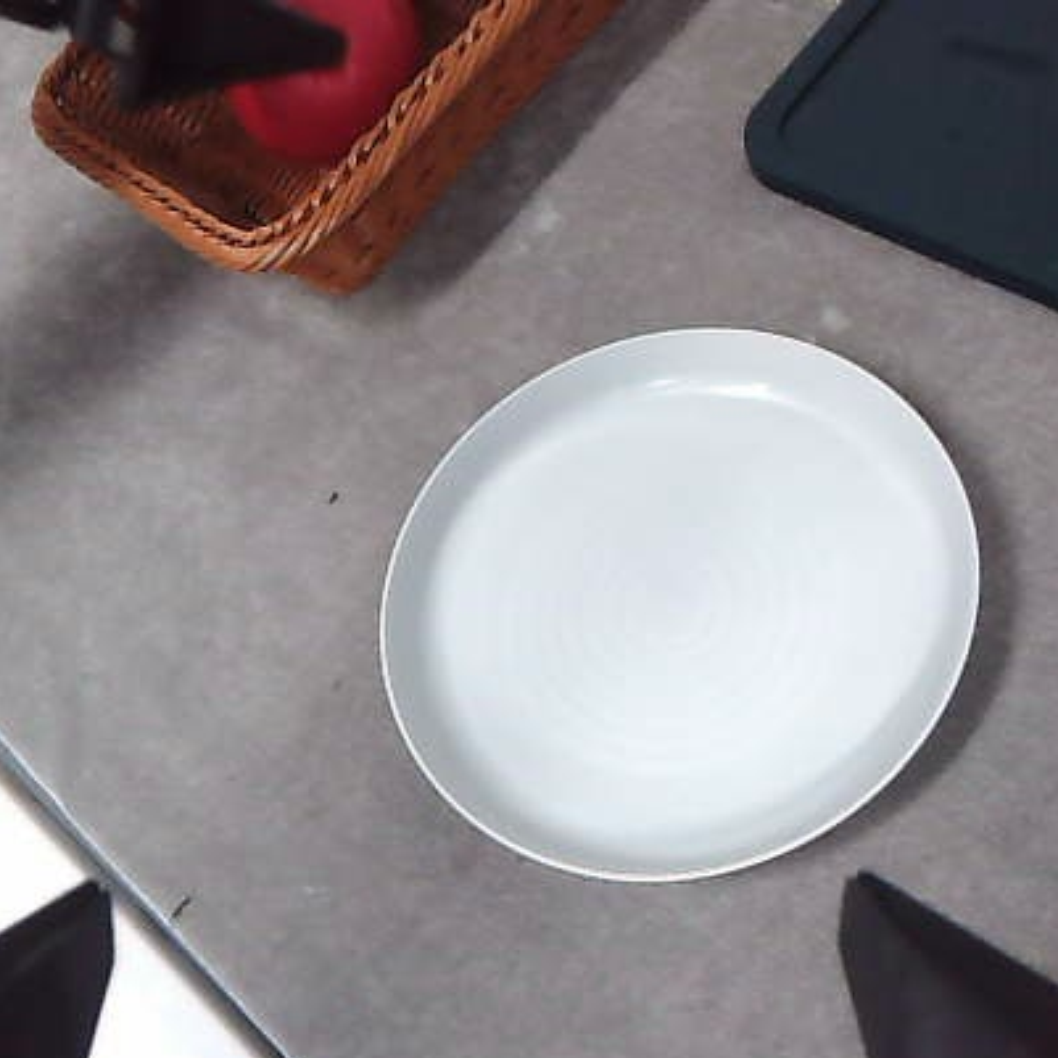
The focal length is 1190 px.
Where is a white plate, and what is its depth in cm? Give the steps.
Location: (682, 600)
Endpoints: (466, 817), (894, 390)
Size in pixels = sqrt((894 - 466)^2 + (817 - 390)^2) = 605 px
Physical size ≈ 18.6 cm
Distance = focal length * physical size / size in pixels = 1190 * 18.6 / 605 = 36.6 cm
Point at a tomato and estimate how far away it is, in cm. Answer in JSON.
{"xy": [307, 117], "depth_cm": 46.8}
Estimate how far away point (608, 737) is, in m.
0.370
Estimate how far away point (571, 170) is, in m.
0.471
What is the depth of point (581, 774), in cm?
36.8
